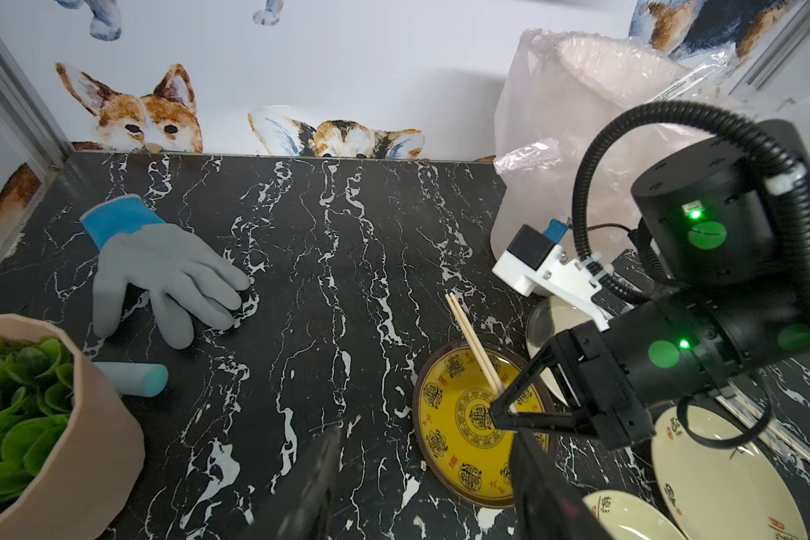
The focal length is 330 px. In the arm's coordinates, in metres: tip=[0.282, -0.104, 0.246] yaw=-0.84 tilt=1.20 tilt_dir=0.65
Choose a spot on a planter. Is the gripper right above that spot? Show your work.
Planter: pixel (58, 433)
Where the gripper would land: (369, 528)
Offset right in the picture ≈ -0.187 m
Offset up in the picture ≈ 0.029 m
Picture right, in the arm's axes = (cos(yaw), sin(yaw)) = (cos(-0.84), sin(-0.84)) = (0.667, -0.745)
Picture up, in the arm's axes = (-sin(yaw), cos(yaw)) = (0.745, 0.667)
Move = offset right * picture right + offset up * picture up = -0.187 * (0.667, -0.745) + 0.029 * (0.745, 0.667) = (-0.103, 0.159) m
Target = tip + move = (0.282, -0.104) + (-0.103, 0.159) = (0.179, 0.055) m
Distance to move = sqrt((-0.103)^2 + 0.159^2) = 0.189 m
Lined up (within 0.02 m)? 0.189 >= 0.02, so no
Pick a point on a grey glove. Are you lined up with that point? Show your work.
Grey glove: pixel (169, 267)
Where the gripper would land: (369, 528)
Offset right in the picture ≈ -0.237 m
Offset up in the picture ≈ 0.202 m
Picture right, in the arm's axes = (cos(yaw), sin(yaw)) = (cos(-0.84), sin(-0.84)) = (0.667, -0.745)
Picture up, in the arm's axes = (-sin(yaw), cos(yaw)) = (0.745, 0.667)
Move = offset right * picture right + offset up * picture up = -0.237 * (0.667, -0.745) + 0.202 * (0.745, 0.667) = (-0.008, 0.311) m
Target = tip + move = (0.282, -0.104) + (-0.008, 0.311) = (0.274, 0.207) m
Distance to move = sqrt((-0.008)^2 + 0.311^2) = 0.311 m
Lined up (within 0.02 m)? 0.311 >= 0.02, so no
